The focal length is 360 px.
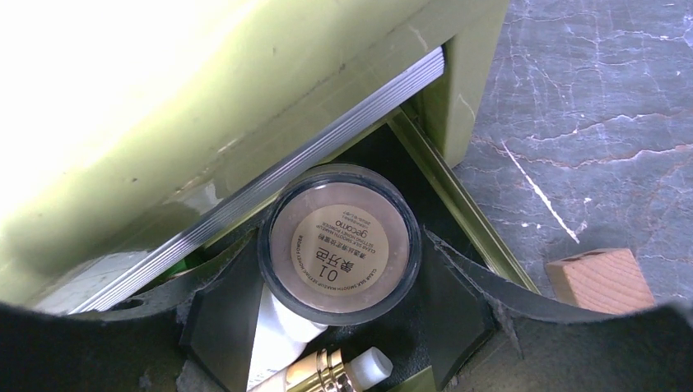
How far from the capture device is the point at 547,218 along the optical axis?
0.644 ft

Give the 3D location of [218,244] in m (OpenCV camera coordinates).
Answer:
(-0.078, 0.030, 0.216)

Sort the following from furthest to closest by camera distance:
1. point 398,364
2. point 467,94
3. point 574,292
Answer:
point 398,364 > point 574,292 > point 467,94

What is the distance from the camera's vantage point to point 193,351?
7.4 cm

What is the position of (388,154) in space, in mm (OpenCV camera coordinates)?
(24, -24, 206)

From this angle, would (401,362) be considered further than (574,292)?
Yes

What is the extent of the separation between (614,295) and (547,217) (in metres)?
0.051

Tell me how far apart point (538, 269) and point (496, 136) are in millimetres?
79

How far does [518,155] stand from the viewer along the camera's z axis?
0.673ft

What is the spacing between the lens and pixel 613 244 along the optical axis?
187mm

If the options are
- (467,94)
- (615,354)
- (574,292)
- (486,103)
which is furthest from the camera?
(486,103)

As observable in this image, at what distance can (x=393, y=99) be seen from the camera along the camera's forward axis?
0.306ft

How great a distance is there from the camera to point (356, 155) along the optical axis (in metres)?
0.210

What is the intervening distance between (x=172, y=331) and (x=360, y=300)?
82 millimetres

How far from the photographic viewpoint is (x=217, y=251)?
0.215 m

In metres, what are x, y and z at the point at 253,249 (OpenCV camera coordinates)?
(-0.033, 0.019, 0.124)

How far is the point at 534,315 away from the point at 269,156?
0.197 feet

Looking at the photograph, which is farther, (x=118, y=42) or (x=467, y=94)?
(x=467, y=94)

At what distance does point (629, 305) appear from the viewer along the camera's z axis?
0.513 feet

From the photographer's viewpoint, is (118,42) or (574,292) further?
(574,292)

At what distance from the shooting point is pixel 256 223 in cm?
21.1

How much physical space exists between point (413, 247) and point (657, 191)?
150 millimetres

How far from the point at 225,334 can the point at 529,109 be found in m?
0.200
